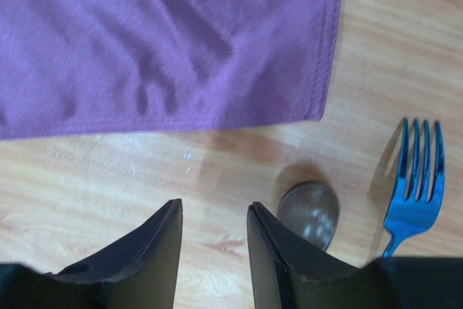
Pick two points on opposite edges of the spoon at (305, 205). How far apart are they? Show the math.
Actual size ≈ 3.1 cm
Edge pixels: (286, 193), (337, 225)
Size in the image = √((337 − 286)² + (225 − 193)²) = 60 px
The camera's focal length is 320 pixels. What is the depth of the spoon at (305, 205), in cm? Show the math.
Depth = focal length × actual size / size in the image = 320 × 3.1 / 60 = 16.5 cm
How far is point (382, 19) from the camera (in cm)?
14.1
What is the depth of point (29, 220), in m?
0.196
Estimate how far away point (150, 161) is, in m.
0.175
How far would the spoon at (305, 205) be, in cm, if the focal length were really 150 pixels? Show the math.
Depth = focal length × actual size / size in the image = 150 × 3.1 / 60 = 7.8 cm
